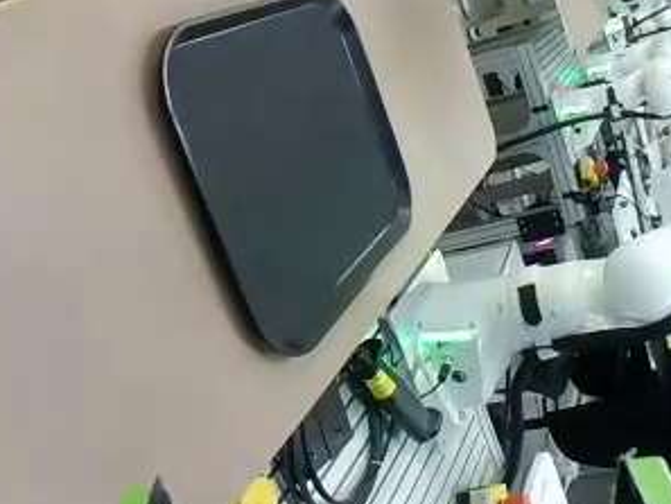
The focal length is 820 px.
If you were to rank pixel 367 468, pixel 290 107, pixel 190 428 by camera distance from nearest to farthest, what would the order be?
1. pixel 190 428
2. pixel 290 107
3. pixel 367 468

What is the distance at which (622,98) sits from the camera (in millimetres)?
2549

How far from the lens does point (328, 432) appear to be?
893 mm

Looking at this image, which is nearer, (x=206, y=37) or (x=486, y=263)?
(x=206, y=37)

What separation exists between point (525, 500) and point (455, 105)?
23.59 inches

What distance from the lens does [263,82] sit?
66.0 centimetres

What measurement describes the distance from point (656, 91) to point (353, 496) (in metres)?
2.03

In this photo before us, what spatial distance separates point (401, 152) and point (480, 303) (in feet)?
1.18

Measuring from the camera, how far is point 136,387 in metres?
0.48

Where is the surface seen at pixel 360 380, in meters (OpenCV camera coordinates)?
(0.029, 0.156, 0.980)

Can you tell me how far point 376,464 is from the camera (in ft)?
3.23

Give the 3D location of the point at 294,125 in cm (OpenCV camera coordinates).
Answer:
(-3.6, -10.8, 69.5)

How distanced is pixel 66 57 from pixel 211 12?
0.16 meters

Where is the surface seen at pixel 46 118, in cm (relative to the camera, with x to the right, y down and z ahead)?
(-16.9, -7.5, 45.3)

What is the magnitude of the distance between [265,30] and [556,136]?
1939 millimetres

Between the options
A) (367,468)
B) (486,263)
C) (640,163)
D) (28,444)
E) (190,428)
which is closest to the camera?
(28,444)

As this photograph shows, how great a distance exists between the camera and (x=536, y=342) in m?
1.10

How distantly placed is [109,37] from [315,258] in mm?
261

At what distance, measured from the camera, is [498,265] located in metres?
2.45

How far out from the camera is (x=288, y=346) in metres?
0.61

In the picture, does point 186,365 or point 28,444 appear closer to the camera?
point 28,444

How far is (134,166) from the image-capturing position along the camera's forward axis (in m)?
0.52

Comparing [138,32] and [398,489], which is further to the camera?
[398,489]
